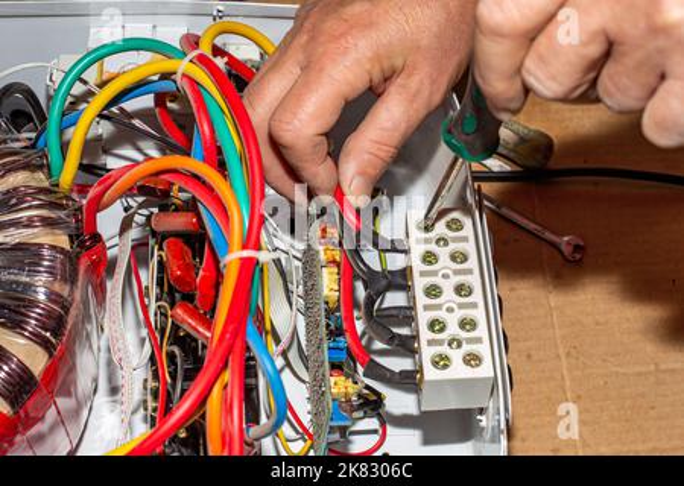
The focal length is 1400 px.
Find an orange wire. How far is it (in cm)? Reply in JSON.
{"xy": [228, 271], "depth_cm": 61.4}
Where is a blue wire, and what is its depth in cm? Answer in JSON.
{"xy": [215, 240], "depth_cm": 65.2}
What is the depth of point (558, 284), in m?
0.84
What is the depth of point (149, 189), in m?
0.69
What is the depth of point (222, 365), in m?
0.60
